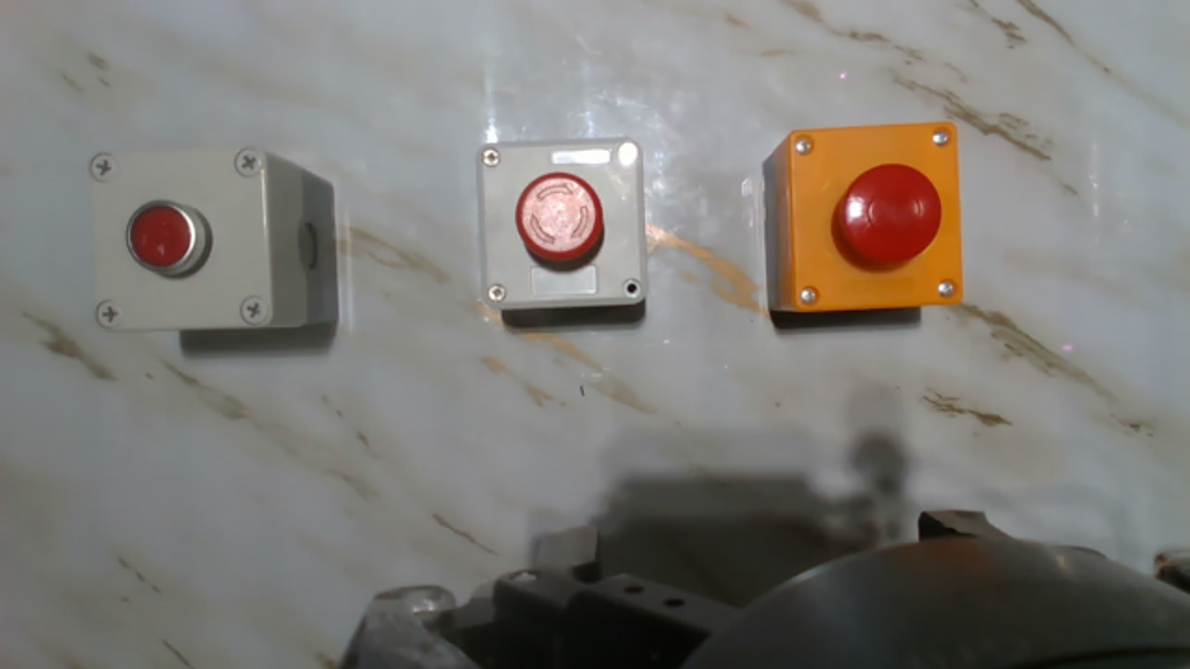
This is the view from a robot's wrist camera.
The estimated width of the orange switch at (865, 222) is 8.5 cm.
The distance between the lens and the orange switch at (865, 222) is 34.2 cm.
